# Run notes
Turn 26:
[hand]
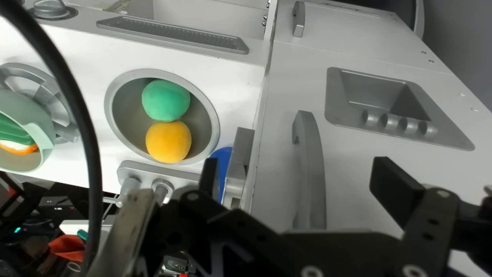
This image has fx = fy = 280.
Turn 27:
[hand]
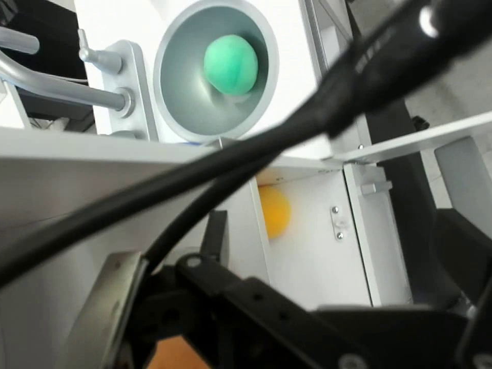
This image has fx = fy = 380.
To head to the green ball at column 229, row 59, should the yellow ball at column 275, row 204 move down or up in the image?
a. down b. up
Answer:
b
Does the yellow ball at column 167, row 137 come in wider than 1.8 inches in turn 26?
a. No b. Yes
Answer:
b
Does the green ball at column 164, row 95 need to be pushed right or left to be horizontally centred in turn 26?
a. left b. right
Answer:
b
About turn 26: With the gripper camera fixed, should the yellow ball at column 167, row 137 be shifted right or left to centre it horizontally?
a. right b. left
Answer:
a
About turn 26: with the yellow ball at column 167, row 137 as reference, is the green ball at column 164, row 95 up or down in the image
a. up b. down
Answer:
a
